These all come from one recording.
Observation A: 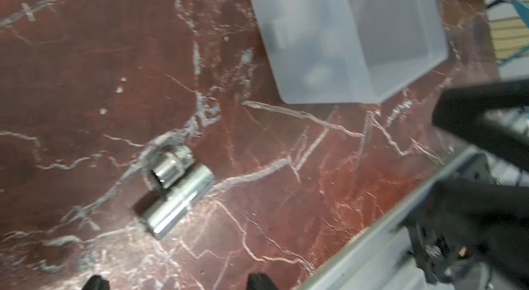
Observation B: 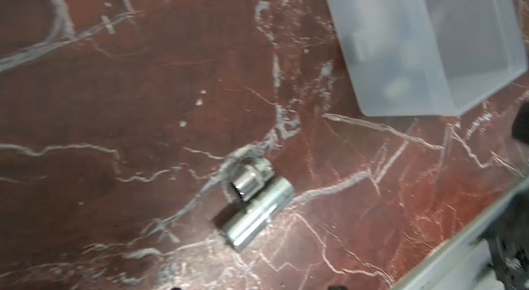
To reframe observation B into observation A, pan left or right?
Right
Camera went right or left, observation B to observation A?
Right
